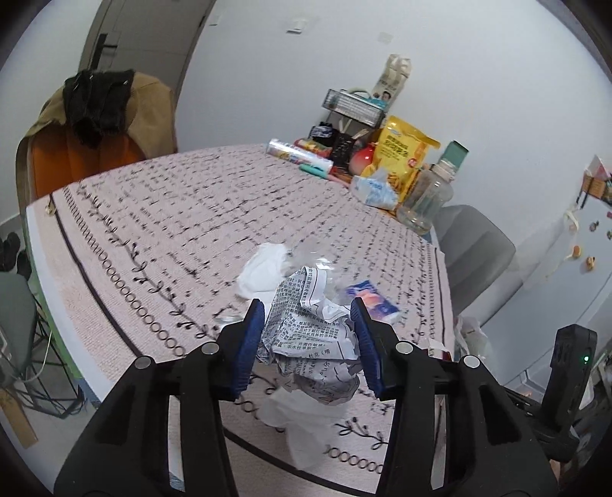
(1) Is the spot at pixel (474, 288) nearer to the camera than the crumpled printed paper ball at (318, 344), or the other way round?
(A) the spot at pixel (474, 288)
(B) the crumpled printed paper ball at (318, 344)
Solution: (B) the crumpled printed paper ball at (318, 344)
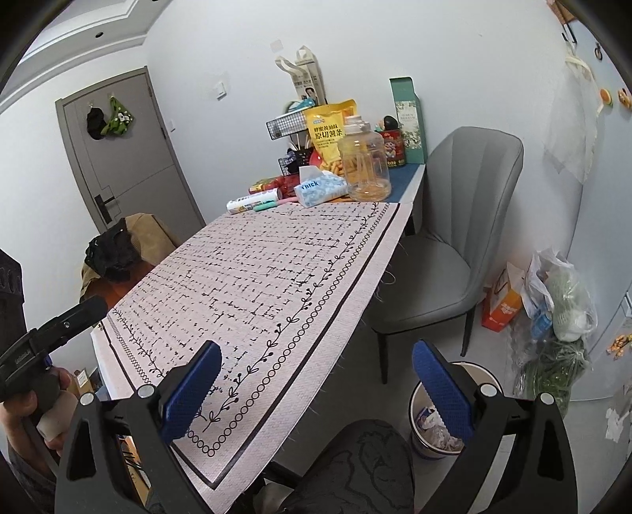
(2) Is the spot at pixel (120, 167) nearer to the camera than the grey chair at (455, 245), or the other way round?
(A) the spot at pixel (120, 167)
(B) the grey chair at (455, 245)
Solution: (B) the grey chair at (455, 245)
